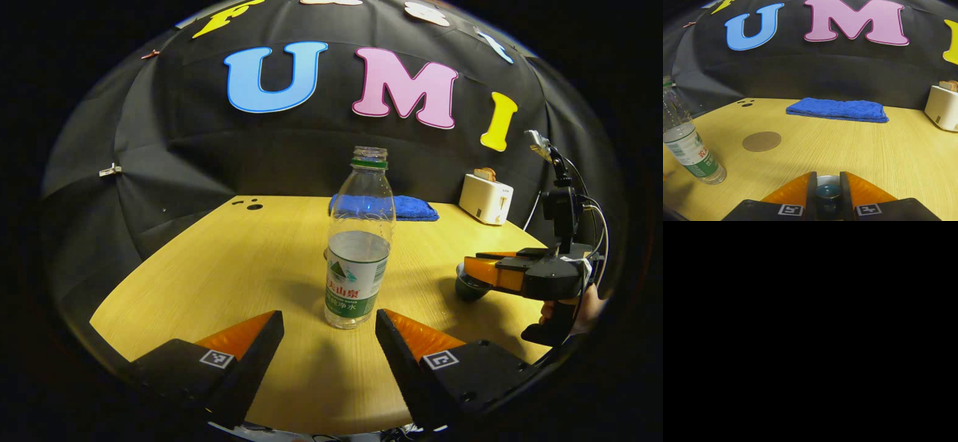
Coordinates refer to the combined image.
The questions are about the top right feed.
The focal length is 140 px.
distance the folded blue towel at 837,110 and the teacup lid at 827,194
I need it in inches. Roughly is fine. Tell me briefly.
The folded blue towel at 837,110 and the teacup lid at 827,194 are 16in apart.

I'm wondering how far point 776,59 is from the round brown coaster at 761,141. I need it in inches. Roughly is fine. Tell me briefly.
A string stretched from the round brown coaster at 761,141 to point 776,59 would measure 16in.

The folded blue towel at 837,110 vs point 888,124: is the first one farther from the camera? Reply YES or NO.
YES

